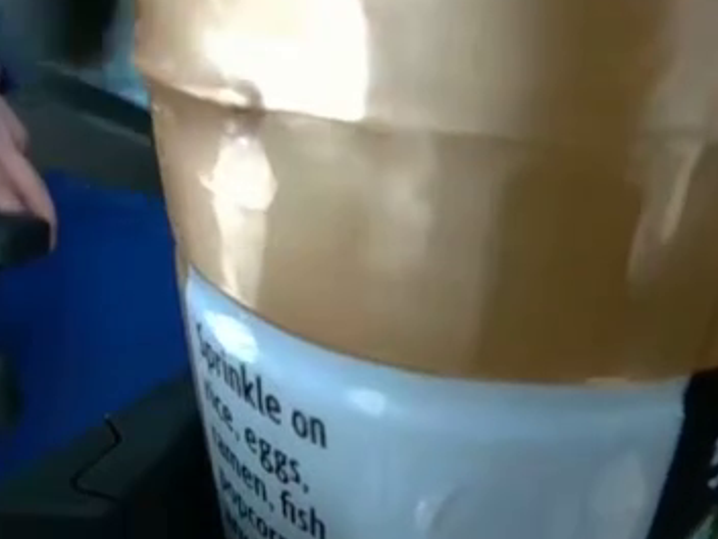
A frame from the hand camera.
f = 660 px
I'm checking: the gold-lidded seasoning jar at x=519, y=276 further than 2 centimetres from the camera?
yes

From the camera, how far is the spot at x=304, y=137 (centimetres)? Reply in plain English.
From the viewpoint of this photo, the spot at x=304, y=137 is 4.4 centimetres away.

Please report the distance between the lens and the spot at x=568, y=433. I need it in centimetres. Reply in plain English.
The distance between the camera and the spot at x=568, y=433 comes out to 4.9 centimetres.

